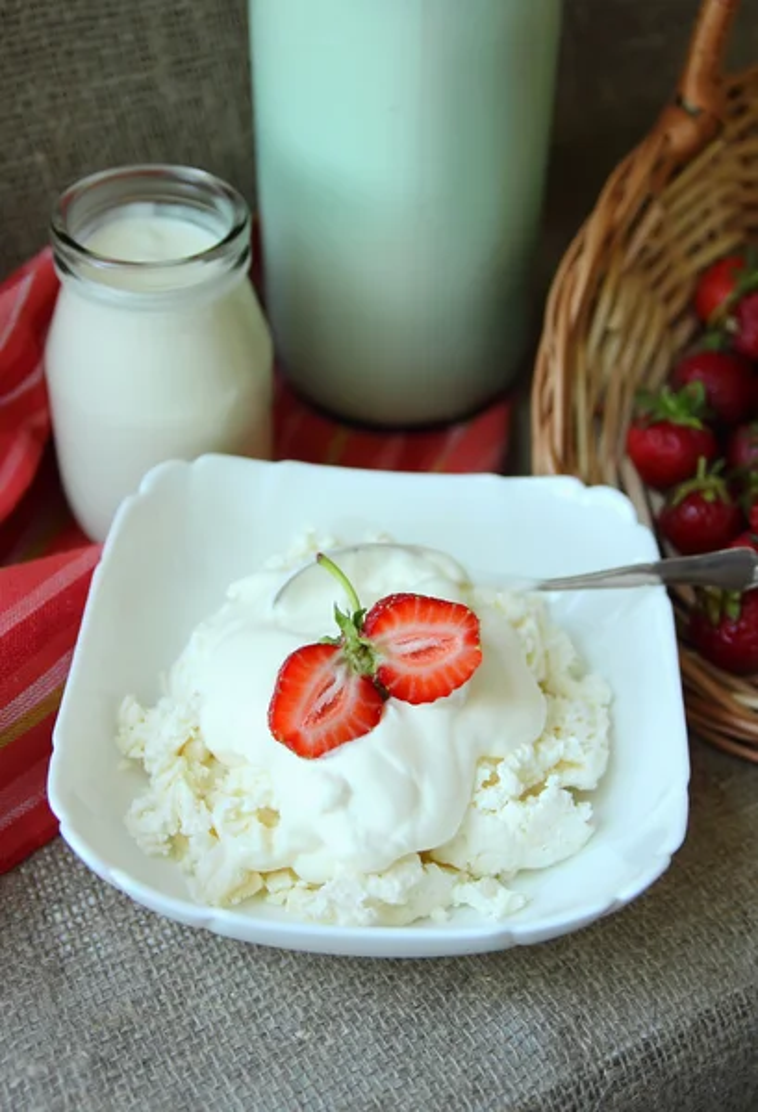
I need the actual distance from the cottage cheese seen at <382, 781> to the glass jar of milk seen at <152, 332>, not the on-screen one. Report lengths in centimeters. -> 15.6 cm
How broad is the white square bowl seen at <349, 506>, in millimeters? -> 163 mm
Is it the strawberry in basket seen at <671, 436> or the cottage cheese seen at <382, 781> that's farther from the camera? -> the strawberry in basket
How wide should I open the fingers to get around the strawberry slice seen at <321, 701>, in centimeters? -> 2.6 cm
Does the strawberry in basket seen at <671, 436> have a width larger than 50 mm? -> no
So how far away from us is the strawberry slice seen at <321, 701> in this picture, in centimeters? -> 47.9 cm
